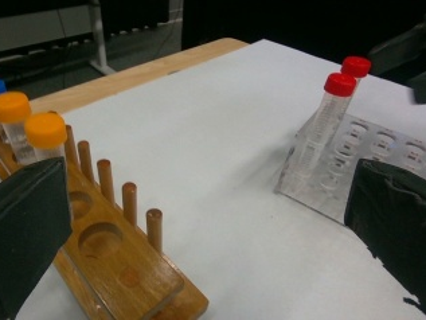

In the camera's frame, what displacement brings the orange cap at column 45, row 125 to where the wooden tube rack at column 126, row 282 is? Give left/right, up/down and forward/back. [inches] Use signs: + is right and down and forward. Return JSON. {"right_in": 1.9, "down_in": 3.0, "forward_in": -0.9}
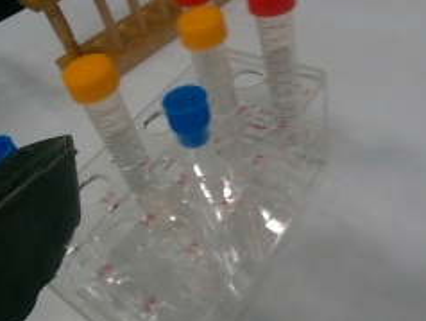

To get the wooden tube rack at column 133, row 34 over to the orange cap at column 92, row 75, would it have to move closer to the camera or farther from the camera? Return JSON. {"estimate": "closer"}
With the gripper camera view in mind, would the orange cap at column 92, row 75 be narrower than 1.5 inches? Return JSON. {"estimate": true}
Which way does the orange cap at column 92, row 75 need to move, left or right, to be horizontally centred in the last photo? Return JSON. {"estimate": "right"}
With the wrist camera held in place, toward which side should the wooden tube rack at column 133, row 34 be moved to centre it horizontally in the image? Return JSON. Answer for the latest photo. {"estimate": "right"}
